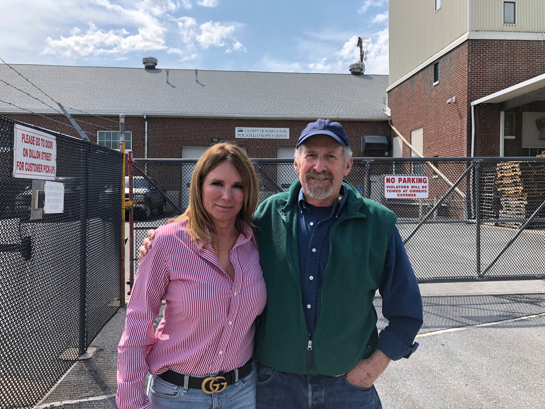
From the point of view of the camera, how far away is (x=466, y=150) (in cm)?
1512

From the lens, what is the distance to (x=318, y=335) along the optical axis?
1.88 metres

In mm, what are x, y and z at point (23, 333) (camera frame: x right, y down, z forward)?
(-1769, 919, 2770)

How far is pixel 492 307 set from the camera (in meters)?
5.61

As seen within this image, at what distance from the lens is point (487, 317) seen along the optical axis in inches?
204

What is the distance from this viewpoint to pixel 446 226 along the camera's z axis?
20.6 feet

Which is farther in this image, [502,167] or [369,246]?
[502,167]

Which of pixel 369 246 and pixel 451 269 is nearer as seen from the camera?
pixel 369 246

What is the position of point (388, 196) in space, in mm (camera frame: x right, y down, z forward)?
(1697, -124, 5711)

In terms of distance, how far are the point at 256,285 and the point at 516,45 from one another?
17234 millimetres

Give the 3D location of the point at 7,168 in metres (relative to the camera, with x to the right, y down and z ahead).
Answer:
(-1.77, -0.24, 2.60)

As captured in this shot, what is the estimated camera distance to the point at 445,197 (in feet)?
19.6

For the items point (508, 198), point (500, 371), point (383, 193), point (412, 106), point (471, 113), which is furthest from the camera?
point (412, 106)

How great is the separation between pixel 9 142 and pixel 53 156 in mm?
650

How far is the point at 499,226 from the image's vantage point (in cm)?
684

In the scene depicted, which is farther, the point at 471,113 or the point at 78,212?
the point at 471,113

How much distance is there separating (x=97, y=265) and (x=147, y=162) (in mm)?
1661

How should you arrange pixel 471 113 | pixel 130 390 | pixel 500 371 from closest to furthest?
pixel 130 390
pixel 500 371
pixel 471 113

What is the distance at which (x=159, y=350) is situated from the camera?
1828 mm

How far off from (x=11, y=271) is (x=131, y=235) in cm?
271

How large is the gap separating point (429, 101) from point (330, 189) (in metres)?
17.9

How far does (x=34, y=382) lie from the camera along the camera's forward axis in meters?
2.96

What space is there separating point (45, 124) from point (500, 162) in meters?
20.9
